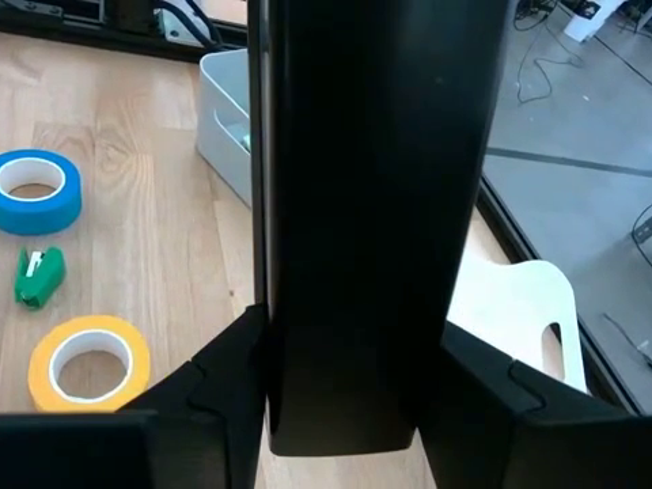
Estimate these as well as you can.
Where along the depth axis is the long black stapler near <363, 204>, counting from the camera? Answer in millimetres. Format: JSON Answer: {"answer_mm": 67}
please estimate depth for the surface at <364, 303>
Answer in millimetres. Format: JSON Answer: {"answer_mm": 76}
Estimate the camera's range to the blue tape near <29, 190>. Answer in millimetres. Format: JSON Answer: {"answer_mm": 300}
